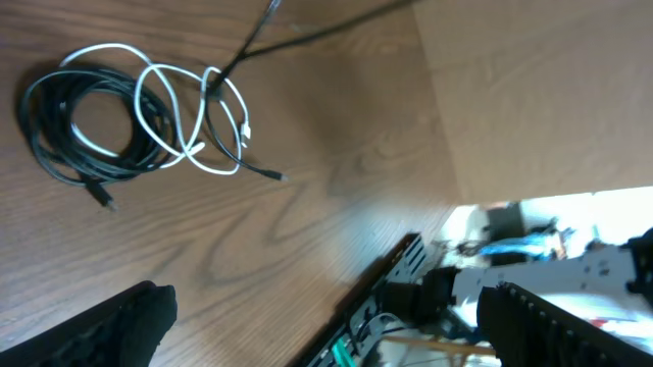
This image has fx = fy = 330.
How far does pixel (463, 174) lie from the point of view of this shot? (in centimetres)
Relative to the camera, pixel (463, 174) sits at a depth of 98 cm.

depth of pixel (186, 96)
(in centimetres)
The range from the camera to pixel (186, 96) is 35 cm.

Which has the larger depth value, pixel (263, 330) or pixel (333, 237)?
Of pixel (263, 330) and pixel (333, 237), the more distant from the viewpoint is pixel (333, 237).

